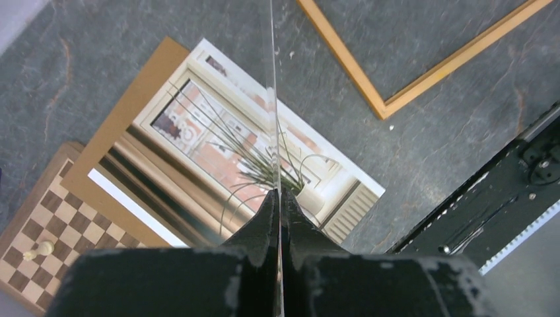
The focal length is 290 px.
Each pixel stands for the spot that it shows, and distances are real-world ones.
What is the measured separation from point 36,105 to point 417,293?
0.651 m

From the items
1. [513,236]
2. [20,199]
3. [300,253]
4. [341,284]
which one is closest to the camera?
[341,284]

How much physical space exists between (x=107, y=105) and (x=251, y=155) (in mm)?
264

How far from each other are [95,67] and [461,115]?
2.029 ft

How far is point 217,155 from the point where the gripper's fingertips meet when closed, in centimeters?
34.0

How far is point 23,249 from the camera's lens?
1.599 feet

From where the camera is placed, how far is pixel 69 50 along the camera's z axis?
48.3 centimetres

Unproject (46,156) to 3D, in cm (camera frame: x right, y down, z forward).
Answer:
(-42.0, -0.5, 49.9)

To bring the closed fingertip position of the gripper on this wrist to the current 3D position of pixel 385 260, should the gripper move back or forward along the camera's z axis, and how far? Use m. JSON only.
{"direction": "back", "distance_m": 0.116}

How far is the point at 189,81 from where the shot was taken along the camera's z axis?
0.471m

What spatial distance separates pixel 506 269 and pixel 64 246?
75.0cm

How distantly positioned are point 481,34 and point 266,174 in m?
0.405

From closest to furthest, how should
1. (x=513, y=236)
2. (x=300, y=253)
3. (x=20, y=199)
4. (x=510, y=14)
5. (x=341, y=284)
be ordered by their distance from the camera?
(x=341, y=284) → (x=300, y=253) → (x=510, y=14) → (x=513, y=236) → (x=20, y=199)

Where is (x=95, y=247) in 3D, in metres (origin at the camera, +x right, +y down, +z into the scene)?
(-0.321, 0.150, 0.481)

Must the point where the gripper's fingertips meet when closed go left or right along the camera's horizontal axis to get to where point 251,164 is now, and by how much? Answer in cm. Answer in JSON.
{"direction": "left", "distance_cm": 5.2}

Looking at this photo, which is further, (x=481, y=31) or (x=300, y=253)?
(x=481, y=31)

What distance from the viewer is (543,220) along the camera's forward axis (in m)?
0.467

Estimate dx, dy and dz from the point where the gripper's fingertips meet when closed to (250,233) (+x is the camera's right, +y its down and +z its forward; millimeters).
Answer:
(-9, 5, -60)

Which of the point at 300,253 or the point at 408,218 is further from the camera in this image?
the point at 408,218

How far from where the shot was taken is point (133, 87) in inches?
18.59

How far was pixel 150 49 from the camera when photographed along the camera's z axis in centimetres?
47.7

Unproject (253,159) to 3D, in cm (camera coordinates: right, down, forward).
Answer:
(-5.2, -0.1, 47.2)

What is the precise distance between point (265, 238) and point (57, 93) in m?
0.578

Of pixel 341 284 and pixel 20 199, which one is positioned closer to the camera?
pixel 341 284

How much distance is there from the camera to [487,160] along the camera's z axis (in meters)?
0.467

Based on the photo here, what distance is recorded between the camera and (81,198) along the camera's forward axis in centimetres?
46.9

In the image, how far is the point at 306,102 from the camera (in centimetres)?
47.3
